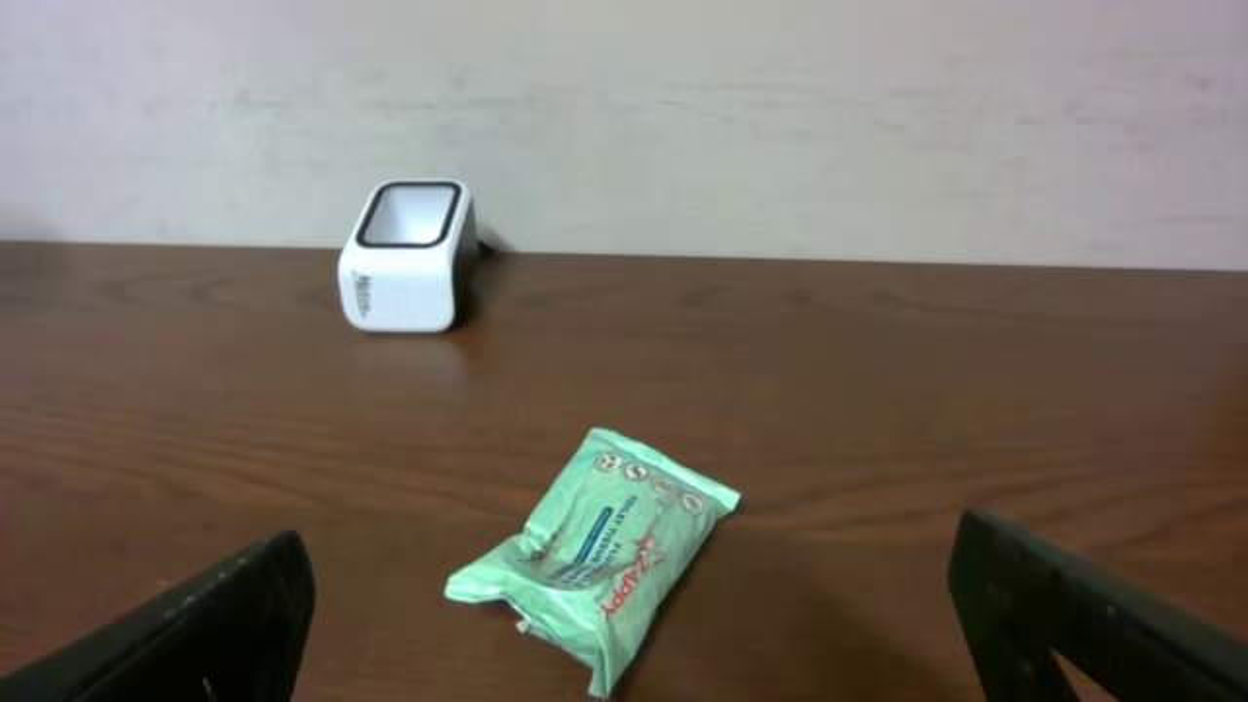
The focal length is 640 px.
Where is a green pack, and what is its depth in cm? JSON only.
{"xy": [582, 574], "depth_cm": 25.7}
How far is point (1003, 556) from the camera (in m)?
0.08
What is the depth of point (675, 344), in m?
0.47
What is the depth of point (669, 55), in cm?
52.4
